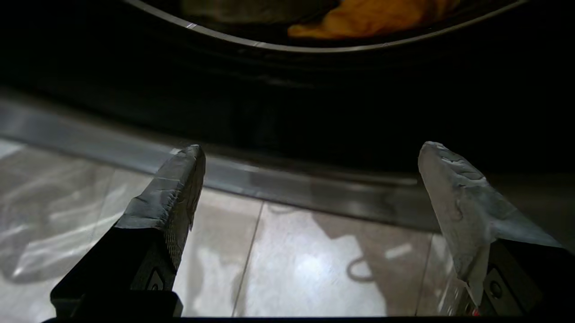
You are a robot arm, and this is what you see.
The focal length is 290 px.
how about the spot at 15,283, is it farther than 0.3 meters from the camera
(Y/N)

Y

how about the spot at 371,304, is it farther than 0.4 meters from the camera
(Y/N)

Y

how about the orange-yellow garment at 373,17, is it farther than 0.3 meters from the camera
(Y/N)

N

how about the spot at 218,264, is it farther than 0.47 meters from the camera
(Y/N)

Y

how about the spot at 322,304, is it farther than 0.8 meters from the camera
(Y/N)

N

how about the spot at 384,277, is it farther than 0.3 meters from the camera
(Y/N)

Y

